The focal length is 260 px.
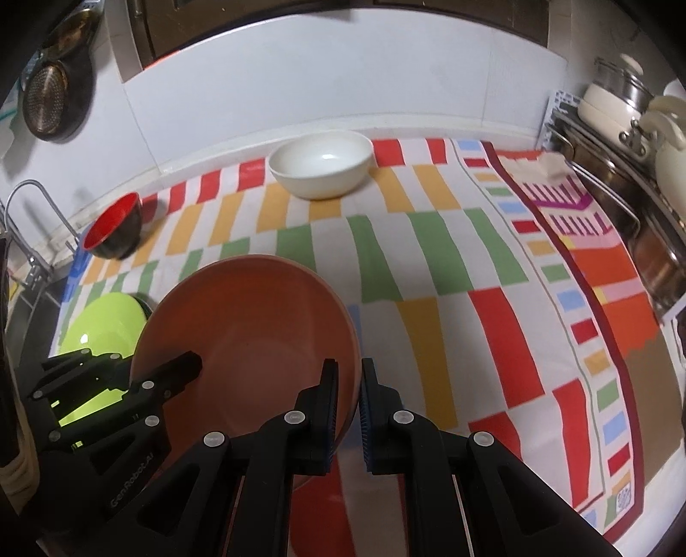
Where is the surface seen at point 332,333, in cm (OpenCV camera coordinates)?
(-0.7, 1.9, 13.0)

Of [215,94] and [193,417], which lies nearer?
[193,417]

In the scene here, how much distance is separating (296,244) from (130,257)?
0.25m

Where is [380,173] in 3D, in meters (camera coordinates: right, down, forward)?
(0.042, -0.152, 0.305)

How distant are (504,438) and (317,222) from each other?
248 millimetres

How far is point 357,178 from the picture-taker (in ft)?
0.83

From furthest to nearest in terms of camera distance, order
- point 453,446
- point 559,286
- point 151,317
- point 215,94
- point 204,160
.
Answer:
point 204,160, point 215,94, point 559,286, point 151,317, point 453,446

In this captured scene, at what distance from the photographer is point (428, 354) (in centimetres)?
17.5

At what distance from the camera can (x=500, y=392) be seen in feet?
0.50

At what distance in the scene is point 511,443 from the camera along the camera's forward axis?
5.14 inches

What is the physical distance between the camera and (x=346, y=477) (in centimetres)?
13.2

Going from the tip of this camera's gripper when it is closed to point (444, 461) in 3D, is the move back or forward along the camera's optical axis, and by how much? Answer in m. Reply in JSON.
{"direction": "back", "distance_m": 0.073}

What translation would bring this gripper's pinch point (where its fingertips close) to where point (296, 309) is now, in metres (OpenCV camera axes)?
(-0.028, -0.029, 0.011)

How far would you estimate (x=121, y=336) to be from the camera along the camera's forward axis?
188mm

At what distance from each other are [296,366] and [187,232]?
24.5 centimetres

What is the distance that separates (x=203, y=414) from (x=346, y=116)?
38.1 cm

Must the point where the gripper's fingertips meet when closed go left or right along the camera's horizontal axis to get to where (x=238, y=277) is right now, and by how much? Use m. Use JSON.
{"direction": "left", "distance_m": 0.061}

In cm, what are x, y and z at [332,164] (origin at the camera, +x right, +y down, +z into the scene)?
(-1.8, -16.1, 29.9)

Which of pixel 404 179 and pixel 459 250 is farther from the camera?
pixel 404 179

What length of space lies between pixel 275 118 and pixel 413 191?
0.721ft

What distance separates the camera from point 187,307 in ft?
0.43

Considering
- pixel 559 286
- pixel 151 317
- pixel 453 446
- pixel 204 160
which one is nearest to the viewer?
pixel 453 446

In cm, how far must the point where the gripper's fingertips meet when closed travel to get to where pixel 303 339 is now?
3.2

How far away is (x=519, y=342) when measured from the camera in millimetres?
172

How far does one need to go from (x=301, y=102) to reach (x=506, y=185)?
30.0 cm

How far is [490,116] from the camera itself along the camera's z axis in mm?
305
